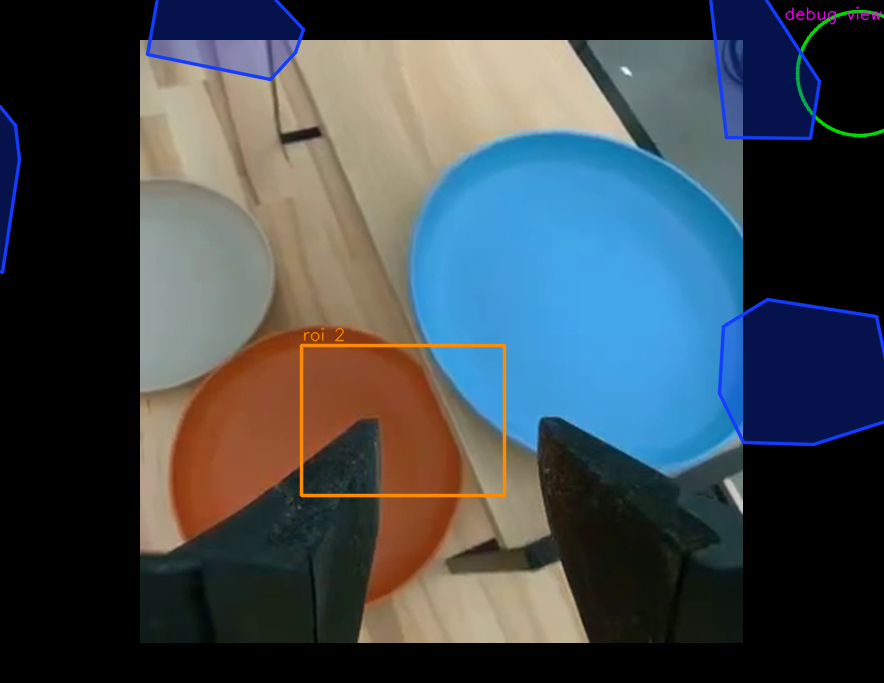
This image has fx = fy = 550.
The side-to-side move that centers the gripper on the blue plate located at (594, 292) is eight centimetres right.
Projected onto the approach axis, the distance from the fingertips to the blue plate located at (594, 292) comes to nineteen centimetres.
